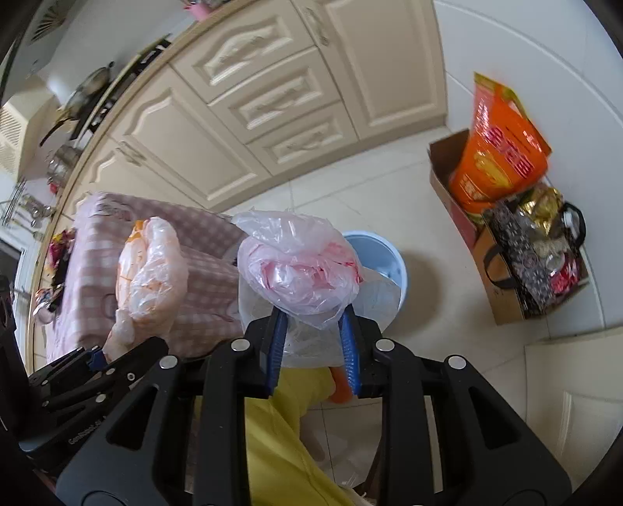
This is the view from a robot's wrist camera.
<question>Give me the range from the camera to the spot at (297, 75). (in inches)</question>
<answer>It's 24.7 inches away.</answer>
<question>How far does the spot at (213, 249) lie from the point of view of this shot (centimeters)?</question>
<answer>About 44.3 centimeters from the camera.</answer>
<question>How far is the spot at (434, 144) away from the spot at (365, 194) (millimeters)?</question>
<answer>It comes to 336 millimeters.</answer>
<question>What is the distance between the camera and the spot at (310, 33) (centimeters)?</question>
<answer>It's 50.0 centimeters away.</answer>
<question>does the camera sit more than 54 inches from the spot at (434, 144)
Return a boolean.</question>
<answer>false</answer>
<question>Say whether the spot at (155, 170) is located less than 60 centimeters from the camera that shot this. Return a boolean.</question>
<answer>false</answer>
